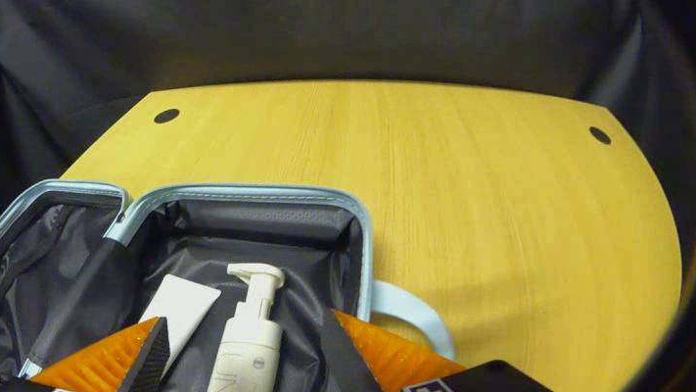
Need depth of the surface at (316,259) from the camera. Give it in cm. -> The distance from the camera to the surface at (316,259) is 28.7cm.
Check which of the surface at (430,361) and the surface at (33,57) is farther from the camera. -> Comparing how far the surface at (430,361) and the surface at (33,57) are from the camera, the farther is the surface at (33,57).
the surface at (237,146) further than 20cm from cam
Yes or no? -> Yes
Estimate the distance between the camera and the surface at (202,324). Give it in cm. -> The camera depth at the surface at (202,324) is 23.3cm.
